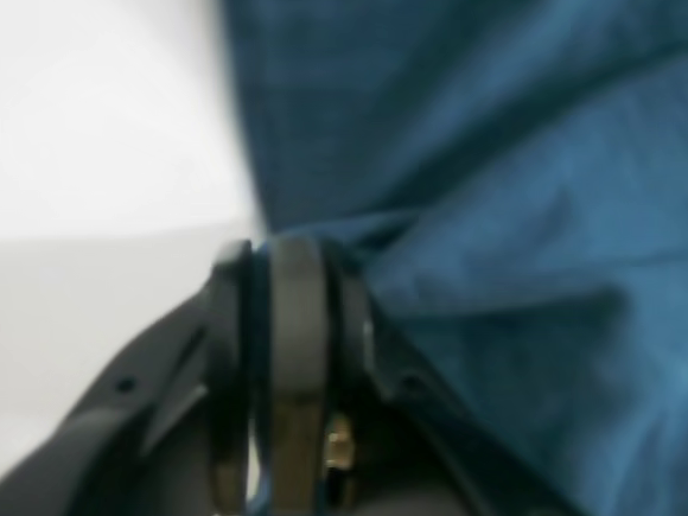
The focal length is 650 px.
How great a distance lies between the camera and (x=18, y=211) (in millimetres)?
164

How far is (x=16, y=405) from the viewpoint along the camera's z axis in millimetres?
174

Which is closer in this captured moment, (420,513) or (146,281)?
(420,513)

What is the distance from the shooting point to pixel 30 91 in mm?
158

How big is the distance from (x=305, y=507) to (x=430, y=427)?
0.031 metres

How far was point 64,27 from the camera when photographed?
15.5cm

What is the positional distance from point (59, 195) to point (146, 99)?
0.112ft

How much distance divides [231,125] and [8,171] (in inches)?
2.40

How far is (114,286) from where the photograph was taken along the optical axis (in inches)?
6.53

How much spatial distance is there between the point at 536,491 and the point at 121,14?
0.139 metres

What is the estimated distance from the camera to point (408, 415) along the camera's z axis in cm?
7.8

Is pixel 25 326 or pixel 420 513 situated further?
pixel 25 326

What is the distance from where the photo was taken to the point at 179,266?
164 mm

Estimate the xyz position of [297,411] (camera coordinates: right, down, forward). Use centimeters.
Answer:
(-0.7, 2.2, 9.1)

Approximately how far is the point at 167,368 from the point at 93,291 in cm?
9.2

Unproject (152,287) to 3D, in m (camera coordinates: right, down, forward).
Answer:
(-0.050, 0.008, 0.165)

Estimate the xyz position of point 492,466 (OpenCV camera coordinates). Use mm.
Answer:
(16, 23, 71)

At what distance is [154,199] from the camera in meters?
0.161

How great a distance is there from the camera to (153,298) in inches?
6.52

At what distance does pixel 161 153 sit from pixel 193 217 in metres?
0.017
